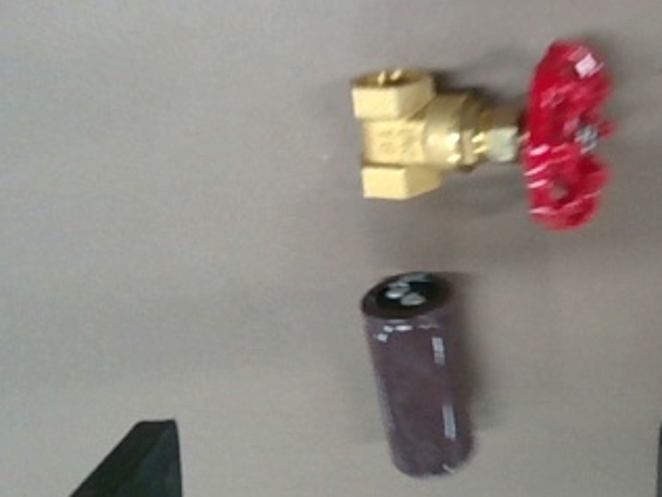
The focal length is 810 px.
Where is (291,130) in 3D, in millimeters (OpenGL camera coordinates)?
(-12, 38, -264)

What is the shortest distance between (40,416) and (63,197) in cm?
9.5

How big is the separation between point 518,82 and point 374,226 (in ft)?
0.23

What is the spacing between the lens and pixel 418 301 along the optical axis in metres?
0.26

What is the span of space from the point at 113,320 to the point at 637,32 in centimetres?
20.9

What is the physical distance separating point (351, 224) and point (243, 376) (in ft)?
0.25

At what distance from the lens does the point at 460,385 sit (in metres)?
0.27

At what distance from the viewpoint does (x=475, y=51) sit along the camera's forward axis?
0.24 metres

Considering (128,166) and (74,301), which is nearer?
(128,166)

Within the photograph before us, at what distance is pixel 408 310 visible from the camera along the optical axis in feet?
0.85

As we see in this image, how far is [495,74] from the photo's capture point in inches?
9.43

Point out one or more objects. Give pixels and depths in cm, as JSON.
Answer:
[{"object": "capacitor", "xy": [422, 370], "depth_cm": 26.3}, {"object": "valve", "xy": [485, 140], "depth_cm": 22.1}]

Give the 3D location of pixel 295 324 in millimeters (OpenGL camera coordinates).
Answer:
(-11, -26, -295)

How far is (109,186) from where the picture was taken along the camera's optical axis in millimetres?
289

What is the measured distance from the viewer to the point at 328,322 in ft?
0.96

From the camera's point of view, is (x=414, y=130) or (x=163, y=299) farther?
(x=163, y=299)

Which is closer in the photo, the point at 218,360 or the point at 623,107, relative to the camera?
the point at 623,107

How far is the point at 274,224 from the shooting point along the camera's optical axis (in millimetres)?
280
